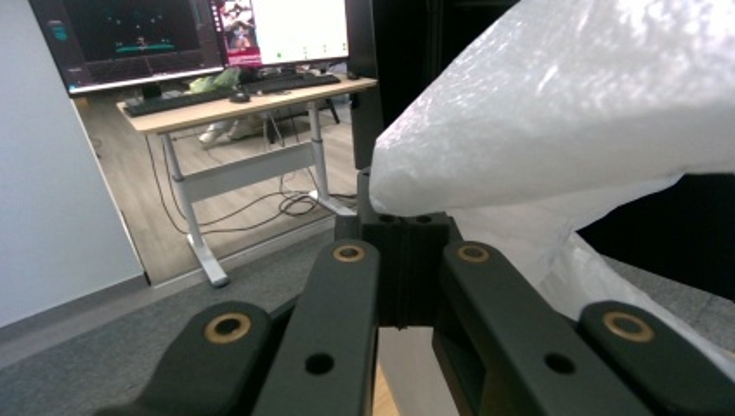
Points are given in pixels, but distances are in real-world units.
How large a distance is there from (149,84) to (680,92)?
1.769 metres

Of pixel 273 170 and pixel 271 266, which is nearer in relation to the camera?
pixel 271 266

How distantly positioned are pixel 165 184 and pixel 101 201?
126.7 centimetres

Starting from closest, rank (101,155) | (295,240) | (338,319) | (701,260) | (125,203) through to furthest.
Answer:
(338,319)
(701,260)
(295,240)
(125,203)
(101,155)

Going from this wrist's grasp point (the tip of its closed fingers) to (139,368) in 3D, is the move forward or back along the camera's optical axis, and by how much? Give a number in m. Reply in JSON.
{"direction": "forward", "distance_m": 1.146}

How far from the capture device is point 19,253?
1.314 m

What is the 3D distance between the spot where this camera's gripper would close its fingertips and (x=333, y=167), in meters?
2.668

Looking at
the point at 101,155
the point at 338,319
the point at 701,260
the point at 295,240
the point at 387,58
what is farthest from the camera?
the point at 101,155

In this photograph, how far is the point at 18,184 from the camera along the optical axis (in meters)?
1.247

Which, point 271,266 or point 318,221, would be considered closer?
point 271,266

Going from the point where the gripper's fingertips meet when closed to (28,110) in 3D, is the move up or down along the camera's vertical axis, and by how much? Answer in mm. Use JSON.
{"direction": "up", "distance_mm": 310}

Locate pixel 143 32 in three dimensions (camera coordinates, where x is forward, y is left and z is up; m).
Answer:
(1.424, 0.855, 0.672)

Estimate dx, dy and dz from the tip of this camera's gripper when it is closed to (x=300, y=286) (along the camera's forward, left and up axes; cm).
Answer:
(149.0, 28.6, -34.0)

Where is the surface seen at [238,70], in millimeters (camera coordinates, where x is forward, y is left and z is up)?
(1676, 576, 616)

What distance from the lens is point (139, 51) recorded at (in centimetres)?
143.6

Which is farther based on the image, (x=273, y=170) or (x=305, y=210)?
(x=305, y=210)

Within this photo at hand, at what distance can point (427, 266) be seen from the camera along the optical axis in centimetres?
9.3

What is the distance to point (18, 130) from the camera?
1.202 meters

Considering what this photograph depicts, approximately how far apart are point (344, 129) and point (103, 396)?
2.833 m

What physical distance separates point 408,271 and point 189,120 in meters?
1.373

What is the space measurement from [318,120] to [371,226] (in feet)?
6.644

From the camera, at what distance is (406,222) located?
0.311 ft

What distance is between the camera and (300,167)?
82.64 inches

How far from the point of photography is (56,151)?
1281 millimetres

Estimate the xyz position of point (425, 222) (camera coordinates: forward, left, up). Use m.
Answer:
(0.094, -0.015, -0.004)

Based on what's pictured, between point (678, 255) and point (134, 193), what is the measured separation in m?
2.940

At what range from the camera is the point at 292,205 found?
223.7 centimetres
